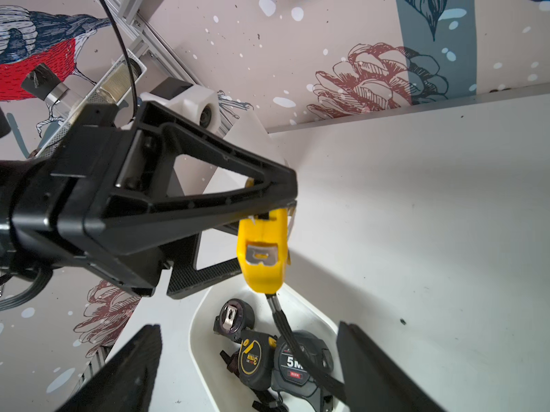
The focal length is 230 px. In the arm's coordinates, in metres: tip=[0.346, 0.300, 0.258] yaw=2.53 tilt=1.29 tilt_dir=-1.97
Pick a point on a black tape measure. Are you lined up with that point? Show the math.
Black tape measure: pixel (293, 381)
Going straight down, the gripper lands at: (386, 398)
Gap right in the picture ≈ -0.086 m
Gap up in the picture ≈ 0.016 m
Picture right, in the arm's axes = (cos(yaw), sin(yaw)) = (cos(2.53), sin(2.53)) = (-0.819, 0.574)
Picture up, in the arm's axes = (-sin(yaw), cos(yaw)) = (-0.574, -0.819)
Move = gap right × picture right + gap up × picture up = -0.086 × (-0.819, 0.574) + 0.016 × (-0.574, -0.819) = (0.061, -0.062) m
New position = tip + move = (0.346, 0.300) + (0.061, -0.062) = (0.407, 0.238) m
Distance to move = √(0.061² + (-0.062)²) = 0.087 m
Lined up (within 0.02 m)? 0.087 ≥ 0.02, so no
